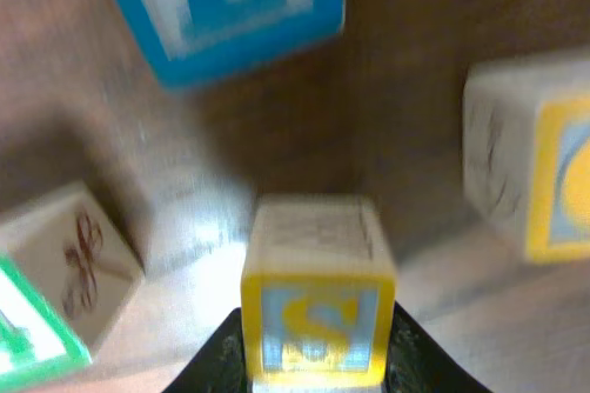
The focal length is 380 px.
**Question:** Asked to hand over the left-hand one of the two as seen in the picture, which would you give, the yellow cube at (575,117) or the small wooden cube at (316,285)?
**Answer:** the small wooden cube

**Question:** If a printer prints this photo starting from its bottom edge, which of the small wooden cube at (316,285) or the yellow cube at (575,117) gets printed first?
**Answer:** the small wooden cube

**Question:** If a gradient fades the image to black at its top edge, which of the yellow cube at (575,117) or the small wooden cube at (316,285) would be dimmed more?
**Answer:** the yellow cube

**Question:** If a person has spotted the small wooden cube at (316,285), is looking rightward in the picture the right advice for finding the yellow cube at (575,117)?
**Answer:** yes

